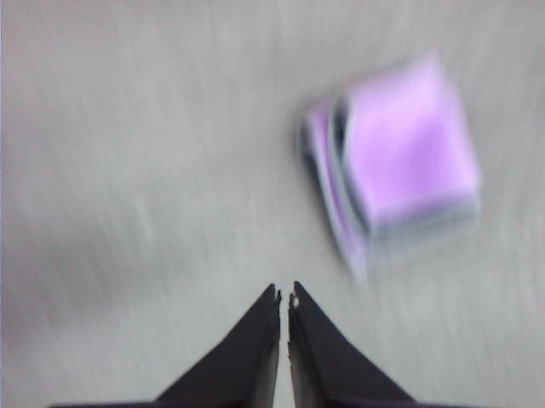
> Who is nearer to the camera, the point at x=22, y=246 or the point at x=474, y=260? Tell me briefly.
Closer: the point at x=22, y=246
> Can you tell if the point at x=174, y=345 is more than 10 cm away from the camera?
Yes.
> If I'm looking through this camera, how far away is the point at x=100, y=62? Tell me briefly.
Maybe 29.2 cm.
